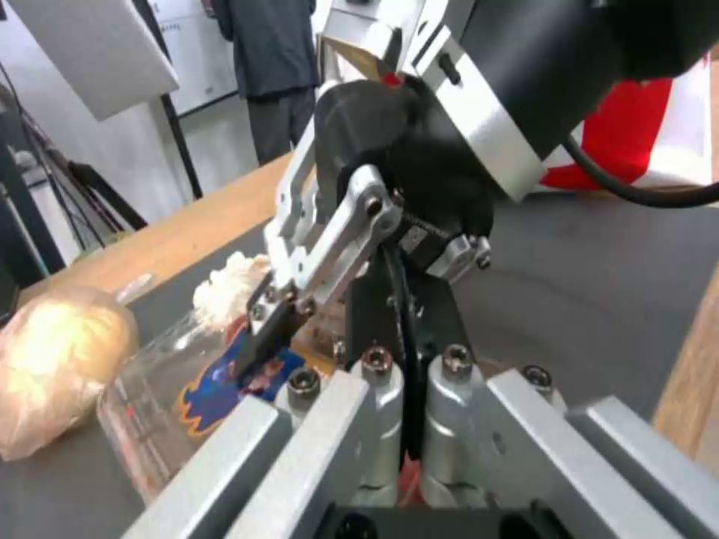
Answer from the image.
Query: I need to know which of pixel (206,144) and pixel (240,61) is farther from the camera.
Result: Pixel (206,144)
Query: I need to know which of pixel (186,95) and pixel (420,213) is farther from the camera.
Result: Pixel (186,95)
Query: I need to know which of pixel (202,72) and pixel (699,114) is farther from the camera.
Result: Pixel (202,72)
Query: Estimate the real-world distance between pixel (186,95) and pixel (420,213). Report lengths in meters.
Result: About 2.96 metres
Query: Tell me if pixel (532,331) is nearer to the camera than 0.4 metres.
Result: Yes
